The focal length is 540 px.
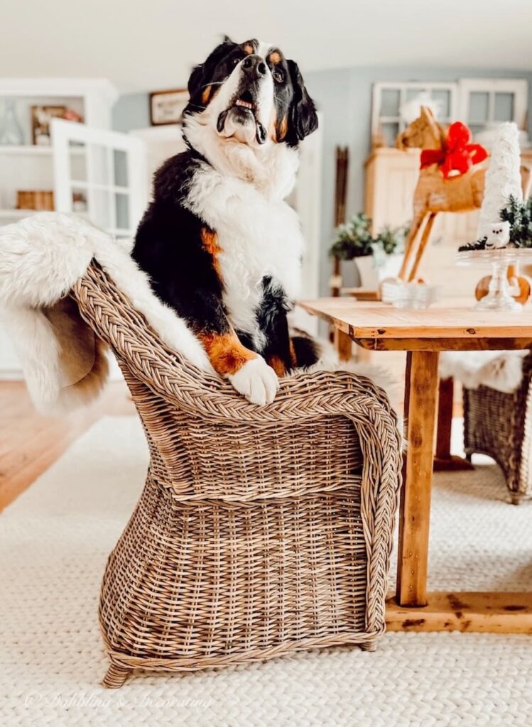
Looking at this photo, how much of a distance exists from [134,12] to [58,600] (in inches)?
122

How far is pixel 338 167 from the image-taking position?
4.08m

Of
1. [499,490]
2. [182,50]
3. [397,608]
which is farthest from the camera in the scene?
[182,50]

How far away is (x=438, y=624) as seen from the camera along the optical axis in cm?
113

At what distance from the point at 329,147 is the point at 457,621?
12.2 ft

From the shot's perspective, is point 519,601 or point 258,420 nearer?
point 258,420

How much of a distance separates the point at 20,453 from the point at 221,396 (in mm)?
1774

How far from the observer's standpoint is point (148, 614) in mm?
983

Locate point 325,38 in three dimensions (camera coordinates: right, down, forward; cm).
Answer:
(38, -209, 349)

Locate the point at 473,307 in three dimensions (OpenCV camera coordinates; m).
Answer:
(0.55, -0.15, 1.43)

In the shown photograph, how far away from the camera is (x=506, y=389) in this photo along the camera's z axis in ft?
5.75

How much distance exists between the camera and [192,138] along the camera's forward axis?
108 cm

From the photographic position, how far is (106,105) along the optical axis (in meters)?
4.29

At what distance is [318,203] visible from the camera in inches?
164

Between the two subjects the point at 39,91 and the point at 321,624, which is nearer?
the point at 321,624

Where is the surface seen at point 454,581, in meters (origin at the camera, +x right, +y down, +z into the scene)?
(0.47, 0.54, 1.34)

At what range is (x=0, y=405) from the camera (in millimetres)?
3270

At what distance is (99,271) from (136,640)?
2.16 feet

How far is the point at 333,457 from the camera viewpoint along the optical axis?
1.00 meters

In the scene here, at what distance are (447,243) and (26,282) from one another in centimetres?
346

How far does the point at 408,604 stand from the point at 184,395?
680mm

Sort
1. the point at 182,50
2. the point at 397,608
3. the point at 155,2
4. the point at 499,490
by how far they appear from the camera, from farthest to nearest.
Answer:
the point at 182,50 → the point at 155,2 → the point at 499,490 → the point at 397,608

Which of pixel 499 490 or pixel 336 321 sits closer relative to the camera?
pixel 336 321
